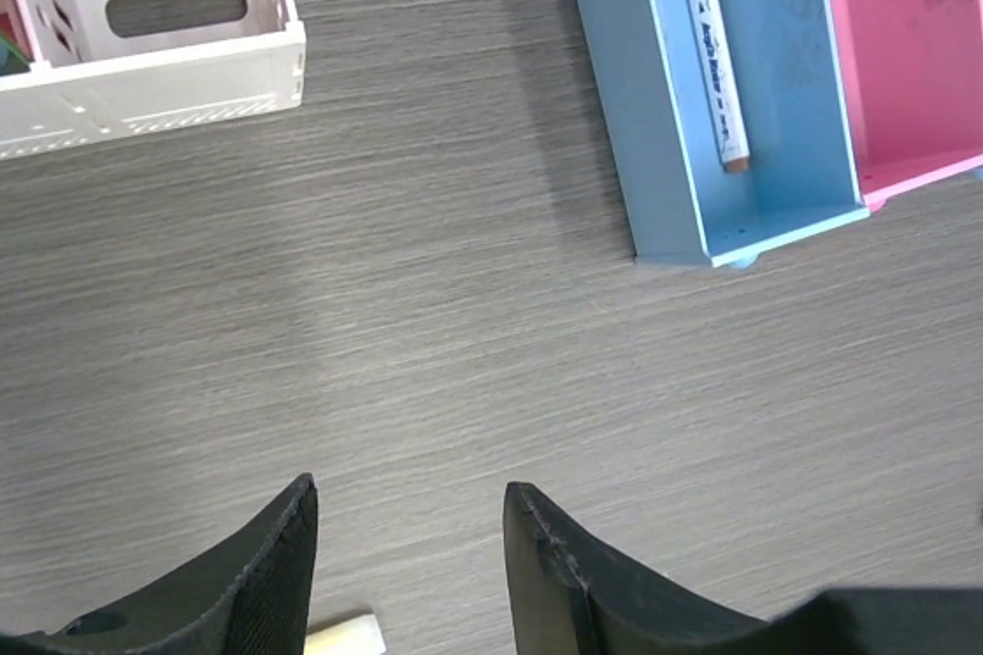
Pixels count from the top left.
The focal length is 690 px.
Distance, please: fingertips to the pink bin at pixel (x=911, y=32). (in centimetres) 34.5 centimetres
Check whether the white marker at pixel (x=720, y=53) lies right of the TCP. yes
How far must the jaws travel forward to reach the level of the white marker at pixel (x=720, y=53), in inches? 10.1 inches
